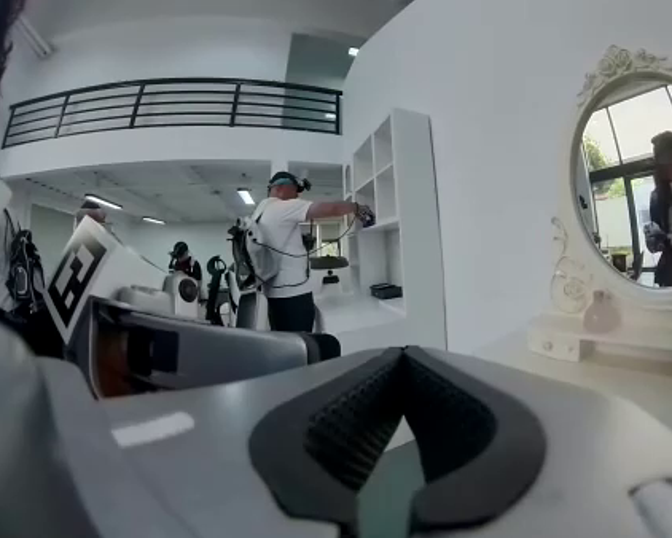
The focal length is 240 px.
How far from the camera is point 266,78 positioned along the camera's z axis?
3322 millimetres

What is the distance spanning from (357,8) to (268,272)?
17.570 ft

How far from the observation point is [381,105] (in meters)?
1.80

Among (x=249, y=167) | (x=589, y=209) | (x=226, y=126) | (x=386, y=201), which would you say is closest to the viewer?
(x=589, y=209)

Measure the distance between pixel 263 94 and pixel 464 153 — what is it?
3413 millimetres

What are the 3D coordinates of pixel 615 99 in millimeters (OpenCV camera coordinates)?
(710, -430, 250)

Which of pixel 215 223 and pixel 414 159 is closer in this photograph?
pixel 414 159

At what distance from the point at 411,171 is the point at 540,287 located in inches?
33.28

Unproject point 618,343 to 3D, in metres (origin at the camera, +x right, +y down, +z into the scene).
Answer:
(0.619, 0.215, 0.312)

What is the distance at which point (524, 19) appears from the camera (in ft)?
1.30

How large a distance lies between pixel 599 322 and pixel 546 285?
232mm

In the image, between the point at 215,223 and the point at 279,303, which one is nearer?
the point at 279,303

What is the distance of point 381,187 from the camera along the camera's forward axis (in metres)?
1.37

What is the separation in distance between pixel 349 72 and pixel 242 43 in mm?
2262

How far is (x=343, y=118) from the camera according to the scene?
3148 mm

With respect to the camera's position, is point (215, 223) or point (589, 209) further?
point (215, 223)

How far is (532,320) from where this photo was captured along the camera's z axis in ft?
1.92

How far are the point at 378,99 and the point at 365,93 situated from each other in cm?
47.3

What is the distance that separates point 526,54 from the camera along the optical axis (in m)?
0.45

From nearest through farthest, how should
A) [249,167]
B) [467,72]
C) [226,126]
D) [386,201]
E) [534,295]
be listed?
[534,295], [467,72], [386,201], [226,126], [249,167]

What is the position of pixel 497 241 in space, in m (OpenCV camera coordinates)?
(0.625, -0.093, 0.794)

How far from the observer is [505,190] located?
71.0cm

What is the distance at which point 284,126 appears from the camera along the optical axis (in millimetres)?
3212
